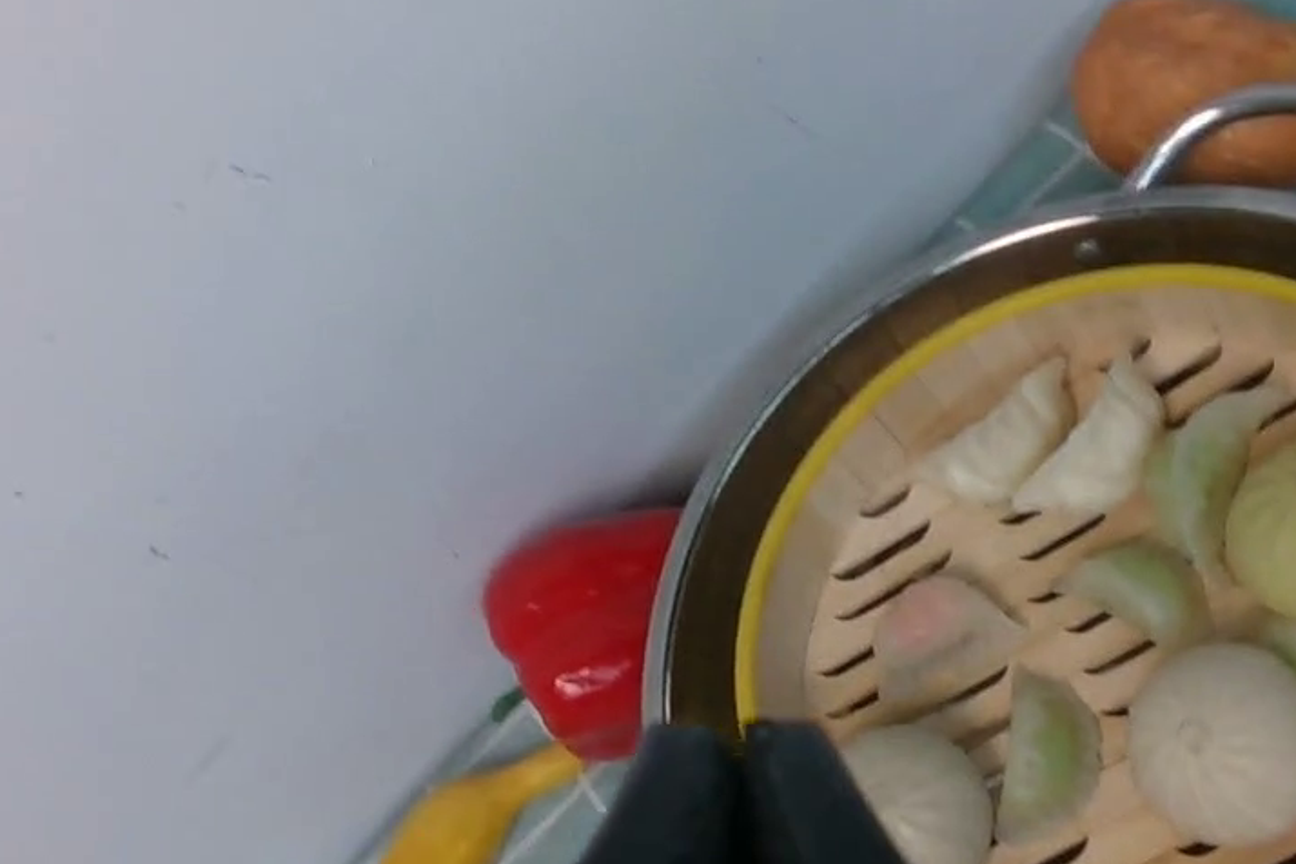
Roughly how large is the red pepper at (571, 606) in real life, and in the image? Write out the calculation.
Real size ≈ 6.9 cm
Edge pixels: (548, 732), (587, 522)
Size in the image = sqrt((587 - 548)^2 + (732 - 522)^2) = 214 px
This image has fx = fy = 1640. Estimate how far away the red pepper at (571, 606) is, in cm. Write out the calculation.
Depth = focal length * real size / size in the image = 1640 * 6.9 / 214 = 52.9 cm
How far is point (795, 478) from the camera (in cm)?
49.9
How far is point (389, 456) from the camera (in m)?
0.485
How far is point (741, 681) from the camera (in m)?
0.481
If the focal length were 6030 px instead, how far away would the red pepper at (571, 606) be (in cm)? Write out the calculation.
Depth = focal length * real size / size in the image = 6030 * 6.9 / 214 = 194.4 cm
